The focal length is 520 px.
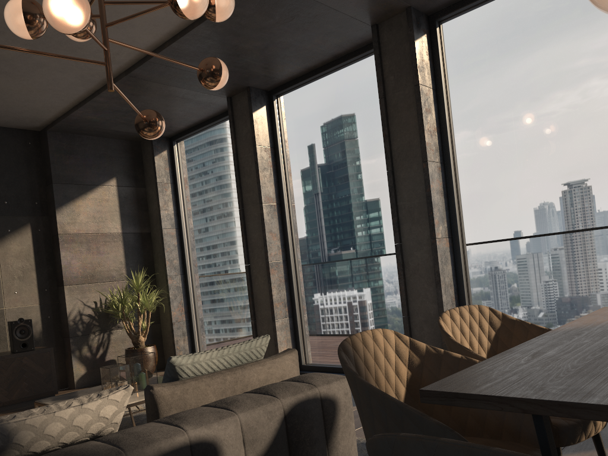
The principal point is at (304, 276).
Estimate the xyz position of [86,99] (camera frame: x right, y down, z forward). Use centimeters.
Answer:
(-221, -179, 533)

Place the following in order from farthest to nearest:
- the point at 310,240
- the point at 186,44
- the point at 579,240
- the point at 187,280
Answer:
the point at 187,280
the point at 310,240
the point at 186,44
the point at 579,240

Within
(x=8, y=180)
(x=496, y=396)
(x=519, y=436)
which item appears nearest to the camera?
(x=496, y=396)

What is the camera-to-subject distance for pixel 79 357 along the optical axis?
613cm

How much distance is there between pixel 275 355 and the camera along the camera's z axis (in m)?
2.41

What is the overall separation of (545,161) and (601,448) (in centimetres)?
242

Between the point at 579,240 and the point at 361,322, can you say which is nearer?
the point at 579,240

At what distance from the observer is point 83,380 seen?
6141 millimetres

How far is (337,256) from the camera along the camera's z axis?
5123 mm

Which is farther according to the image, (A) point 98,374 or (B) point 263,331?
(A) point 98,374

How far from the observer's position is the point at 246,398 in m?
1.97

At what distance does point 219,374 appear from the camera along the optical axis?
213cm

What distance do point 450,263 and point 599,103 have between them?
58.8 inches

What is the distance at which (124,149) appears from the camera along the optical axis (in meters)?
6.74

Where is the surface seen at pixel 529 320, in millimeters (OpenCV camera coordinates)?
(1679, 334, 3907)

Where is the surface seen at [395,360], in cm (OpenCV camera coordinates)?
(30, 28, 174)

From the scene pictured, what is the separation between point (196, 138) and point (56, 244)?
6.90 ft

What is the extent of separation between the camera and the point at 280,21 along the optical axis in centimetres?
406

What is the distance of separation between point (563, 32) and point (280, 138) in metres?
2.81

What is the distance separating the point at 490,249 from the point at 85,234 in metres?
4.65

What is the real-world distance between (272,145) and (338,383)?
379cm

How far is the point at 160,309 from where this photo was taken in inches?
272
